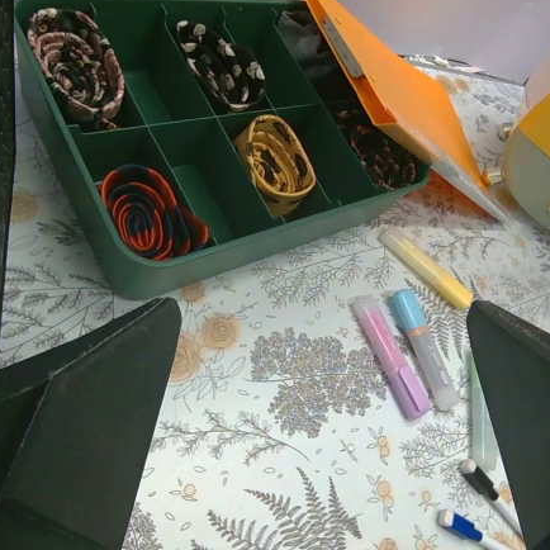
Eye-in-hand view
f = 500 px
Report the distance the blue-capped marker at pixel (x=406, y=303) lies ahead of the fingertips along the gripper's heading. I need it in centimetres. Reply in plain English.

Around 18.6 centimetres forward.

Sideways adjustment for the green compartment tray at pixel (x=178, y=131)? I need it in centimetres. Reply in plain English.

Something like 11.9 centimetres left.

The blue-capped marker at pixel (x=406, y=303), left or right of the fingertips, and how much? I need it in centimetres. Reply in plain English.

Estimate: 7.6 centimetres right.

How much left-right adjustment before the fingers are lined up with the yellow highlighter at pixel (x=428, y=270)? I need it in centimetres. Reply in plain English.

10.6 centimetres right.

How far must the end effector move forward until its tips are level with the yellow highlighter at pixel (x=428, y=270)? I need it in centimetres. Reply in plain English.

Around 23.5 centimetres to go.

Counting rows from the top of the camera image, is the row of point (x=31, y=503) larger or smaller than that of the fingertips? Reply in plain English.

The row number is larger for point (x=31, y=503).

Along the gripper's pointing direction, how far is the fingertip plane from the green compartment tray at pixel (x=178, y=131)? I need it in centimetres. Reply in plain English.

About 24.3 centimetres.

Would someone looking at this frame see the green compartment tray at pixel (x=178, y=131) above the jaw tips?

Yes.

